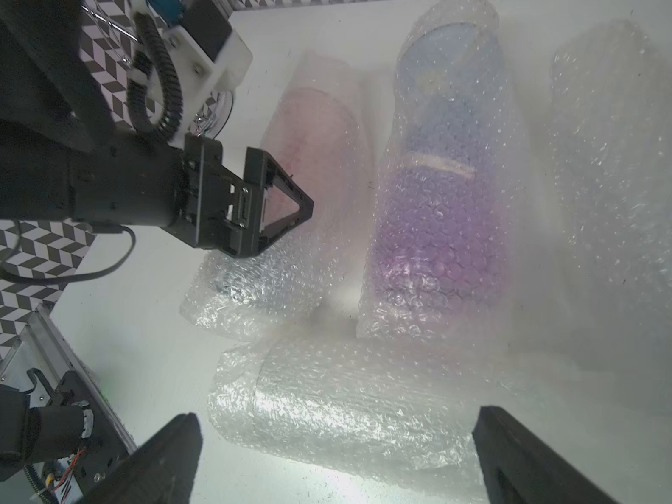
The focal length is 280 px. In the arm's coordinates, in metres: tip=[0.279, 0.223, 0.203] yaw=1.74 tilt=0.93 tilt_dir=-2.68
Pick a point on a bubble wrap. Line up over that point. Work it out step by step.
Bubble wrap: pixel (246, 295)
Going straight down, the gripper lands at: (370, 410)
Error right in the picture ≈ -0.116 m
Error up in the picture ≈ 0.090 m
Picture right, in the arm's axes = (cos(yaw), sin(yaw)) = (cos(1.74), sin(1.74)) = (-0.168, 0.986)
Picture up, in the arm's axes = (-sin(yaw), cos(yaw)) = (-0.986, -0.168)
Move = error right · picture right + error up · picture up = -0.116 · (-0.168, 0.986) + 0.090 · (-0.986, -0.168) = (-0.069, -0.129) m
Target = tip + move = (0.279, 0.223) + (-0.069, -0.129) = (0.210, 0.094) m
Distance to move = √((-0.069)² + (-0.129)²) = 0.146 m
Already lined up (within 0.02 m)? 0.146 ≥ 0.02, so no
